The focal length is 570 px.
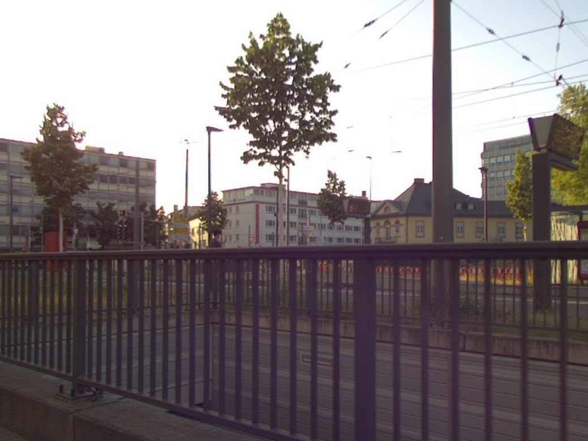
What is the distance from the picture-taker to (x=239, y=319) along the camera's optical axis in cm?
1029

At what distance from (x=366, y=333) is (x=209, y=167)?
8.92 m

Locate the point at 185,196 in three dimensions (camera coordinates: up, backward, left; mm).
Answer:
(2484, -62848, 11999)

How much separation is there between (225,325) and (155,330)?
1.35 meters

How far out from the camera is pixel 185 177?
62994 mm

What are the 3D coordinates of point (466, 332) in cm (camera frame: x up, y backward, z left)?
(-148, -761, -234)

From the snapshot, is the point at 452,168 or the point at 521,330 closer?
the point at 521,330

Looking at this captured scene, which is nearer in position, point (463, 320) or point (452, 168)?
point (463, 320)

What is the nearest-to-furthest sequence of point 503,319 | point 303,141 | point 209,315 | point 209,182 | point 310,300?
point 503,319 < point 310,300 < point 209,315 < point 303,141 < point 209,182

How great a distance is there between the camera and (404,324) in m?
8.57

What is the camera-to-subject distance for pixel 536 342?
6.80 metres

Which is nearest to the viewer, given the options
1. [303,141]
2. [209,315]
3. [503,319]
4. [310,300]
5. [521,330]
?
[521,330]

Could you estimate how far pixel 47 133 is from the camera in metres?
18.5

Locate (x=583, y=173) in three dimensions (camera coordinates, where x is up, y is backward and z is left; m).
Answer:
(4.36, -54.26, -27.60)

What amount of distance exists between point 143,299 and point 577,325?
1049 centimetres

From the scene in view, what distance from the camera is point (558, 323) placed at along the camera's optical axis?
7896 mm

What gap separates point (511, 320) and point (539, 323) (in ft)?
1.31

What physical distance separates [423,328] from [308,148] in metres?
5.83

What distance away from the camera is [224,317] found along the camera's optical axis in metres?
10.8

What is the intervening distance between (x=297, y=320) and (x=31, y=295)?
551 cm

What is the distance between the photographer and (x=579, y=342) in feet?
21.6

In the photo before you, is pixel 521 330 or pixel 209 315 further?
pixel 209 315

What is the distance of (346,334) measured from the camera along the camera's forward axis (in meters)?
8.70
